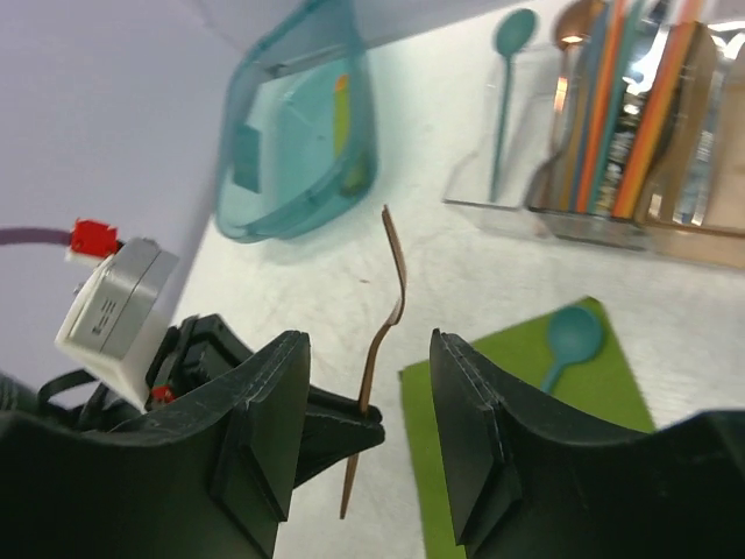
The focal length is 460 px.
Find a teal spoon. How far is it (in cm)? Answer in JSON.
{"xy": [575, 328], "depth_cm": 35.6}
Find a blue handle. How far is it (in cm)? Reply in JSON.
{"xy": [508, 61], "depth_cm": 42.2}
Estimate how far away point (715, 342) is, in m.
0.31
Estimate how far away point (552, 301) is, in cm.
38.6
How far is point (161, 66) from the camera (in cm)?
73.7
